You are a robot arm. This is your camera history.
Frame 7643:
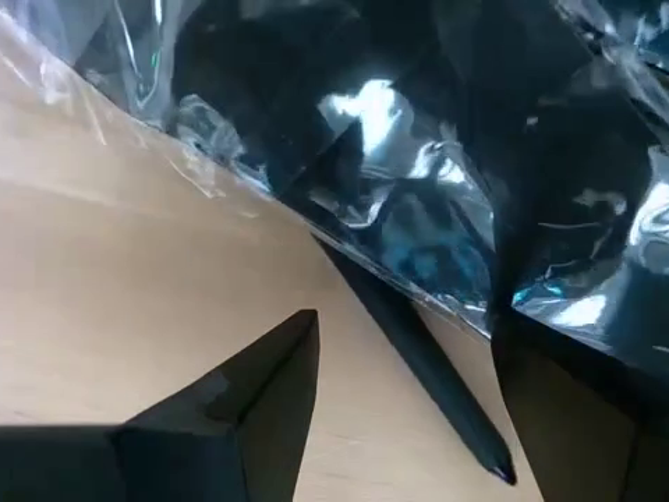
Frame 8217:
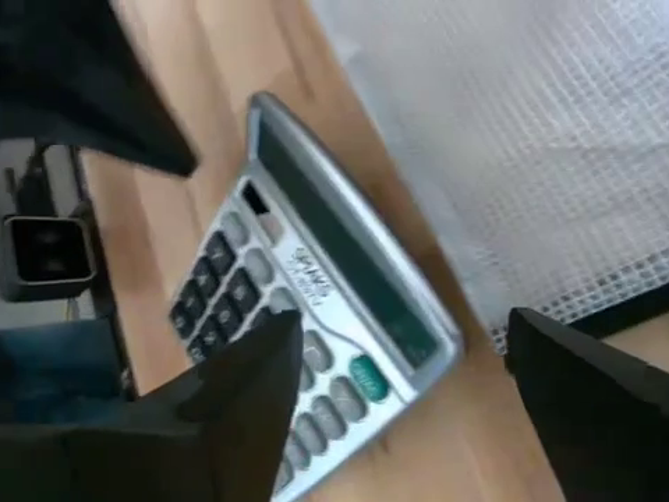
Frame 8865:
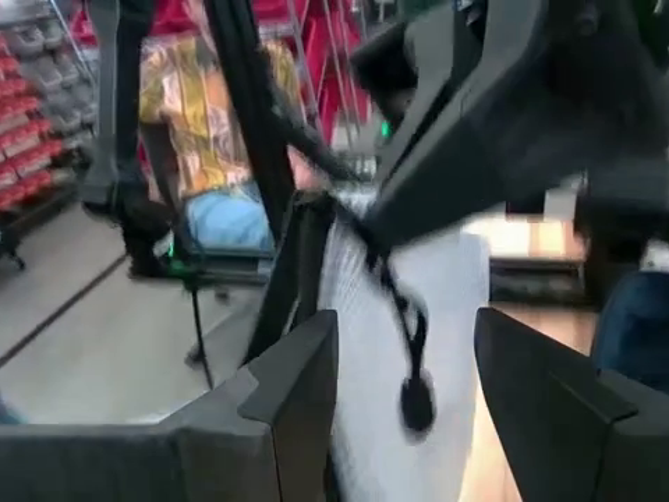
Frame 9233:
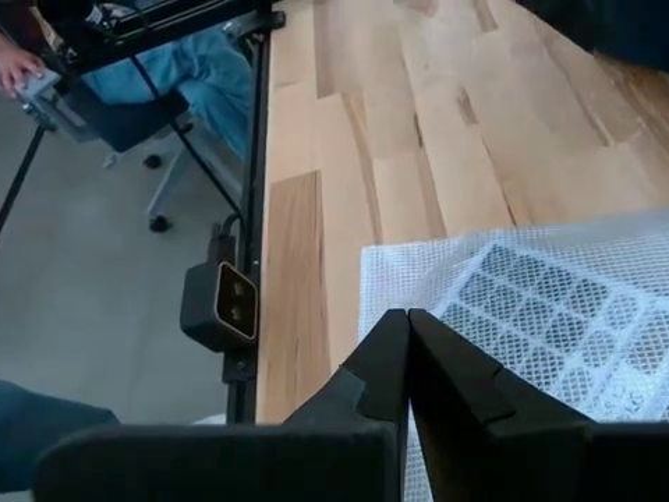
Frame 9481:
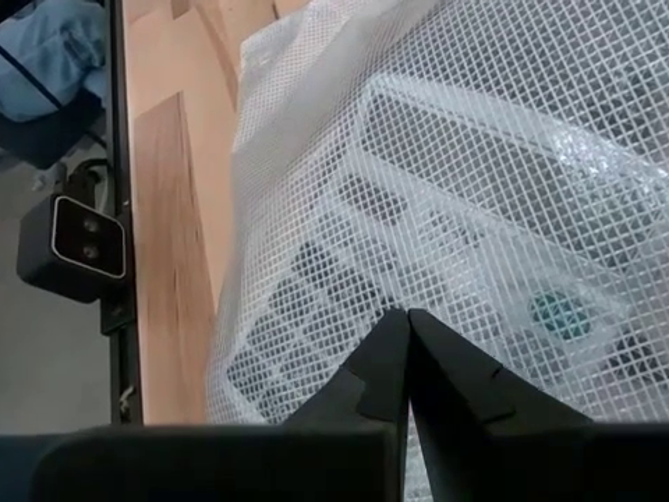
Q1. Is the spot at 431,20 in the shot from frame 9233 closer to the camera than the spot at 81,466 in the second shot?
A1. No.

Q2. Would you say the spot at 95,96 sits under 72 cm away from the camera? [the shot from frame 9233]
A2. No.

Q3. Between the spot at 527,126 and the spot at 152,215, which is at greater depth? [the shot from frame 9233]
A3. spot at 152,215

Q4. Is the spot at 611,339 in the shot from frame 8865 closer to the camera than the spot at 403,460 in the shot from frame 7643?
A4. No.

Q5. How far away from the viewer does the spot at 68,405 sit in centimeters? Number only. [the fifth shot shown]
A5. 155.5

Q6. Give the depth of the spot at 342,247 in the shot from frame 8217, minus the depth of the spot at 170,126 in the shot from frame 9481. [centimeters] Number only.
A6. -17.5

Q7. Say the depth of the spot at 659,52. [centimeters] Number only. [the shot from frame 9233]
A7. 30.0

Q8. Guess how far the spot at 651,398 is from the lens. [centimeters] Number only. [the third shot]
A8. 6.1

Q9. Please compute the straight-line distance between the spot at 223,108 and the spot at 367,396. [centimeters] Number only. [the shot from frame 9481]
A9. 28.6

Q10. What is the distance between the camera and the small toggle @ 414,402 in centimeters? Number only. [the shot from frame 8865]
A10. 13.6

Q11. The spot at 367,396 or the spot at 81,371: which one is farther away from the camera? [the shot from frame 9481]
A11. spot at 81,371

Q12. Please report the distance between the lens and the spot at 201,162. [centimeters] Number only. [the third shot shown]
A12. 154.0

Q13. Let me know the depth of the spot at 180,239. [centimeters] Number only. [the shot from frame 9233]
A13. 179.2

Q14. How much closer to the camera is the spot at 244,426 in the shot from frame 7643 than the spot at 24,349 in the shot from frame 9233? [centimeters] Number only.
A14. 171.2

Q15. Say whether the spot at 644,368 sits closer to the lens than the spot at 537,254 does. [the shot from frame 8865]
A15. Yes.

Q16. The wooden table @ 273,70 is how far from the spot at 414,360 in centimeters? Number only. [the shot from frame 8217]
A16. 15.2

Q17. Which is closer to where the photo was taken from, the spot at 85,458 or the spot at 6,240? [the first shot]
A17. spot at 85,458

